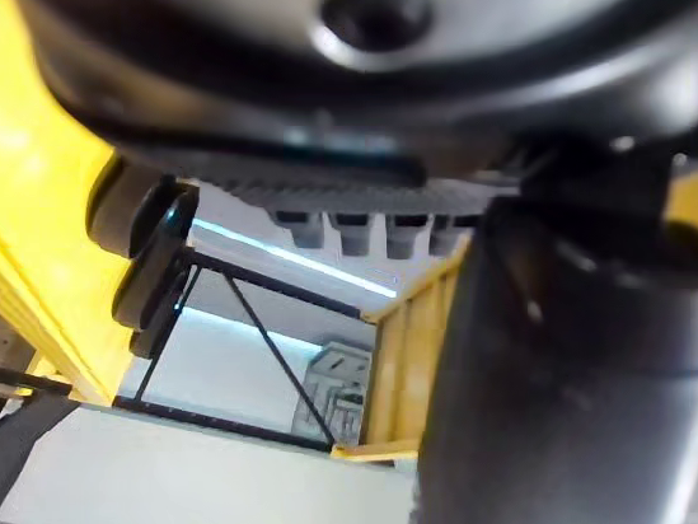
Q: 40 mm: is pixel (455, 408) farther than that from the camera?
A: yes
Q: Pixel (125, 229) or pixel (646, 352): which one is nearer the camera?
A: pixel (646, 352)
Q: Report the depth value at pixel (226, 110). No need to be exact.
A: 48 mm
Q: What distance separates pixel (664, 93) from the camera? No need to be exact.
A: 41 mm
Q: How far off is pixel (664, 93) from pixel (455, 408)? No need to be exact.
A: 49 mm
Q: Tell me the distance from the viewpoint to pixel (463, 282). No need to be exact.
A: 61 mm
